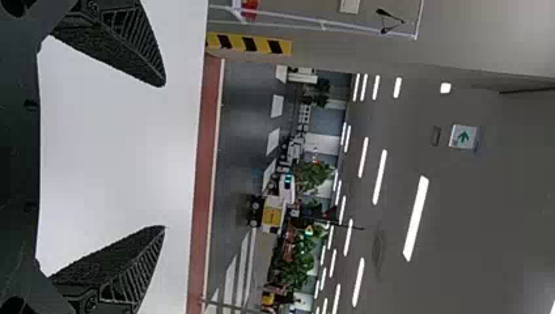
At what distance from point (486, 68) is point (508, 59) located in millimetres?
138

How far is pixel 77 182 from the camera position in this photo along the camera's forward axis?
12.22 inches

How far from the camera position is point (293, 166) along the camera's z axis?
9.521 m

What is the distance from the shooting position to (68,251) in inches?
12.34

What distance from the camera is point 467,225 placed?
2.813 m

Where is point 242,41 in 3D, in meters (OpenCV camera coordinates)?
(-0.253, -0.832, 2.051)

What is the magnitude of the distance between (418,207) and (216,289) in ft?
10.417

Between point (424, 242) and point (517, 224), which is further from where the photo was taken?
point (424, 242)

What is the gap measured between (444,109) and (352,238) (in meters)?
5.567

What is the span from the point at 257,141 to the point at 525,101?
4122 millimetres

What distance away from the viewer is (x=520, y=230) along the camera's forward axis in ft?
7.019

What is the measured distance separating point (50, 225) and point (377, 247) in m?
6.324

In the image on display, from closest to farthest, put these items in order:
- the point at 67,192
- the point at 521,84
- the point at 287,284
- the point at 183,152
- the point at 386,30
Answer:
the point at 67,192 → the point at 183,152 → the point at 386,30 → the point at 521,84 → the point at 287,284

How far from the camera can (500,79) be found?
6.645ft

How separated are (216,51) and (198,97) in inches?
77.91

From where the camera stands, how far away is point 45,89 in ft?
0.844

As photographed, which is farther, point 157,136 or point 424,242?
point 424,242

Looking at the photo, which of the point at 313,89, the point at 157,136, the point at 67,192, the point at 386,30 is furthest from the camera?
the point at 313,89

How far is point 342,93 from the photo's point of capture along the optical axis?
1436.8 centimetres

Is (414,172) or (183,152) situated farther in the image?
(414,172)

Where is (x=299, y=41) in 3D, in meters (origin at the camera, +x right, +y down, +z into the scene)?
(0.151, -0.808, 1.993)

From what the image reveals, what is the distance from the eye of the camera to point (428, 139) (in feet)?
13.344

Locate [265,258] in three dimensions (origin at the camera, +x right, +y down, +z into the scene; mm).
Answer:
(-378, 3070, 8466)
